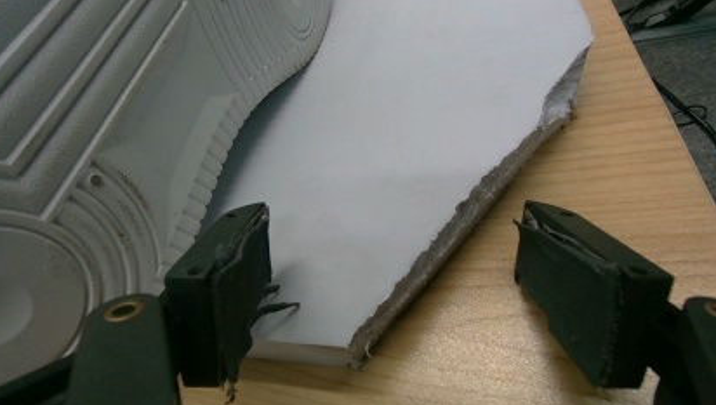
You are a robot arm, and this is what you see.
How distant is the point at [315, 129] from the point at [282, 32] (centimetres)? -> 4.7 centimetres.
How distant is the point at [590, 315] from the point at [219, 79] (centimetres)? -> 12.5 centimetres.
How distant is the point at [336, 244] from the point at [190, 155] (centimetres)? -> 5.3 centimetres.
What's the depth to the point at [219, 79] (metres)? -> 0.129 metres.
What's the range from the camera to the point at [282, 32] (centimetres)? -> 16.0 centimetres.
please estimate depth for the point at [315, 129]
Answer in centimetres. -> 15.0 centimetres.
